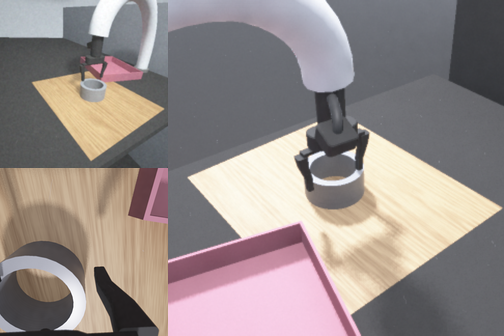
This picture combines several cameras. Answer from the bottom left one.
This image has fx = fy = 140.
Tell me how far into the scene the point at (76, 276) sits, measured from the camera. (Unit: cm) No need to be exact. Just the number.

13

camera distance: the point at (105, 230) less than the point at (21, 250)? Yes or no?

No

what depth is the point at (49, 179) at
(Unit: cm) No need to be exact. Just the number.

14

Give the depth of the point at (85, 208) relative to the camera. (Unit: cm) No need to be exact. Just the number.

15

